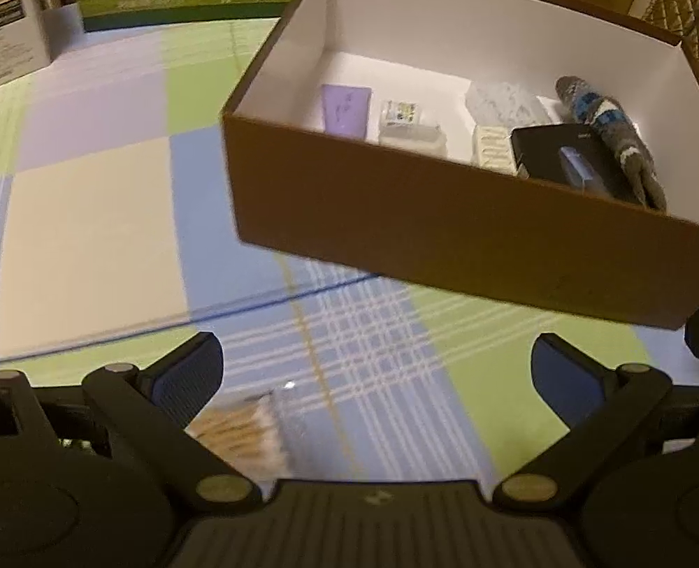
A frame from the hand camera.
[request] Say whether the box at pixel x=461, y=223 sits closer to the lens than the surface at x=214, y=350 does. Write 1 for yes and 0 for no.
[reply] 0
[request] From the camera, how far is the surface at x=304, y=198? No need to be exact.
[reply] 304 mm
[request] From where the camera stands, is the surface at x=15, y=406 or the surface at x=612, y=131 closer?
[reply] the surface at x=15, y=406
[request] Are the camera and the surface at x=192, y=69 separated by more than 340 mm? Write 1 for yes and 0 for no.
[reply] 1
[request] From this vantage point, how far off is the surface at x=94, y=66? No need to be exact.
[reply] 451 mm
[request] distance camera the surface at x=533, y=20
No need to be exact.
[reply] 401 mm
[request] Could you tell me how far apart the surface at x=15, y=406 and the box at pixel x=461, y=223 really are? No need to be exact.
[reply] 253 mm
